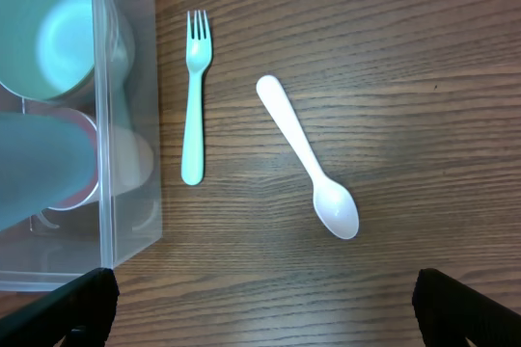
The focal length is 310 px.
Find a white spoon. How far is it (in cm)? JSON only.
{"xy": [333, 200], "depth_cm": 26.8}
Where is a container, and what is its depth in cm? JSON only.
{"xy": [63, 242], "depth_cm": 32.9}
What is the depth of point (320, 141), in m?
0.279
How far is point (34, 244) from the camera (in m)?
0.339
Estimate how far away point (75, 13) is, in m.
0.301
